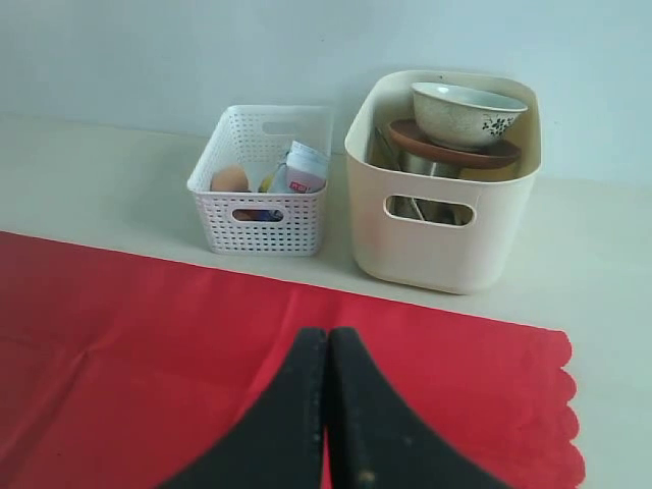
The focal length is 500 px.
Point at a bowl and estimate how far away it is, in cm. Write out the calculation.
Pixel: (460, 117)
Opposite edges: (415, 109), (507, 127)
Span in pixels = sqrt((507 - 415)^2 + (127 - 109)^2) = 94 px
Physical span: about 9.7 cm
Depth = focal length * physical span / span in pixels = 500 * 9.7 / 94 = 51.6 cm
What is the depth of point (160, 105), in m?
0.80
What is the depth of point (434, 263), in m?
0.49
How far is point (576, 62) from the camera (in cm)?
58.6
